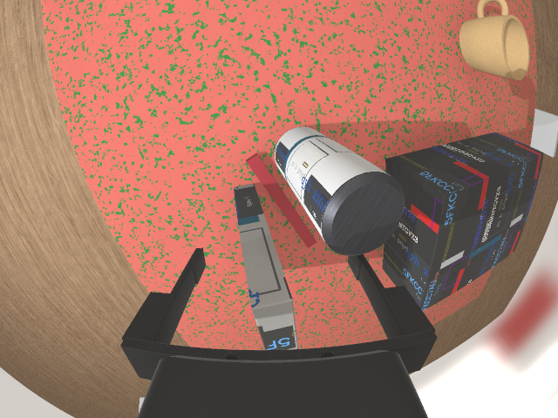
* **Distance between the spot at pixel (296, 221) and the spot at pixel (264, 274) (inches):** 5.6
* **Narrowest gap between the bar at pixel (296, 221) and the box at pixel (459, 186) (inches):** 3.9
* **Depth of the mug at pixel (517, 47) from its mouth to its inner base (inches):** 2.5
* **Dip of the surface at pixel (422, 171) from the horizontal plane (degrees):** 90
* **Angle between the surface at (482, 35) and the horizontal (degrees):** 86
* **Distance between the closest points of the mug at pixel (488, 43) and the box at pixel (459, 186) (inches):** 3.7
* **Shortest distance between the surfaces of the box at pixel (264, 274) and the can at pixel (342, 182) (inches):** 1.1
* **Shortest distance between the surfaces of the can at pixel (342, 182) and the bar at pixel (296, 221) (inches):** 0.4
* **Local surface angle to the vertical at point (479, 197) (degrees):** 90
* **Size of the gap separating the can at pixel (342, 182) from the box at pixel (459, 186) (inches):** 3.0
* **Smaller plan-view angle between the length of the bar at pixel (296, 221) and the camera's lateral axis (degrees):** 59
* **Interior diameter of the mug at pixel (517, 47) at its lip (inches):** 2.8
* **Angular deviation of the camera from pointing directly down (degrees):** 31
